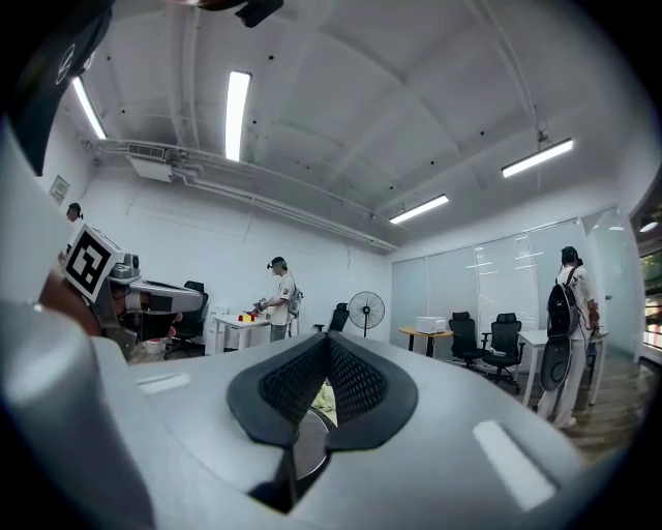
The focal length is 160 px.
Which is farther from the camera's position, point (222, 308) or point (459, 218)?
point (459, 218)

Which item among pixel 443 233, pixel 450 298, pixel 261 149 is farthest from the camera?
pixel 443 233

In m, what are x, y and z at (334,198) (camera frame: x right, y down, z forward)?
(0.111, -1.512, 3.718)

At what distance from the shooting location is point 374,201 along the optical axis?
4093mm

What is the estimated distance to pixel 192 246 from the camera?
92.98 inches

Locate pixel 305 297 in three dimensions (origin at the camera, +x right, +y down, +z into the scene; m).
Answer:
(-0.529, 0.830, 3.289)

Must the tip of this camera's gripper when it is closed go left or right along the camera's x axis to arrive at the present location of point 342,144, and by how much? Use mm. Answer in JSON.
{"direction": "right", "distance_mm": 245}

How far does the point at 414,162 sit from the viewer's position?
264.8cm

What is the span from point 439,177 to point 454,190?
0.661 metres

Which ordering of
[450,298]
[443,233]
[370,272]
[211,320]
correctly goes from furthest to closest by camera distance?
1. [370,272]
2. [443,233]
3. [450,298]
4. [211,320]

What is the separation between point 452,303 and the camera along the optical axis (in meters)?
2.767

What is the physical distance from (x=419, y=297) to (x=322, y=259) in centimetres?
258.8

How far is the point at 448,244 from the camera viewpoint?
3.162 metres

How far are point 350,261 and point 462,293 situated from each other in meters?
2.748

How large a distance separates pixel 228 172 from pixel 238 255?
184.9 centimetres

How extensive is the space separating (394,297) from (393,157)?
11.481 ft

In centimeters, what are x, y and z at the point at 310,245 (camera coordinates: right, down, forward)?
(-45.3, -31.3, 362.0)

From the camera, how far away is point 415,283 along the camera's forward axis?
3.705 metres

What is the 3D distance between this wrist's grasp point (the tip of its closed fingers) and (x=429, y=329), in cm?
277.1

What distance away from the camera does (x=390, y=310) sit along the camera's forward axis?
4.228m

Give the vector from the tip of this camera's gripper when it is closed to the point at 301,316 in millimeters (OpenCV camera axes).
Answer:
(-596, 1149, 3040)

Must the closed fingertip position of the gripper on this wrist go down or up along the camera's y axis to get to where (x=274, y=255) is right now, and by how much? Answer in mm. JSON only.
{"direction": "up", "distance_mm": 137}

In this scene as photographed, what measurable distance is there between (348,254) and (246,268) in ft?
8.163

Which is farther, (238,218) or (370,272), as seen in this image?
(370,272)

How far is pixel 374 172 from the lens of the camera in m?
3.112

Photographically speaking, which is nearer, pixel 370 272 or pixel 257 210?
pixel 257 210

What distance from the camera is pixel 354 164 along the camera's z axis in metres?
2.959
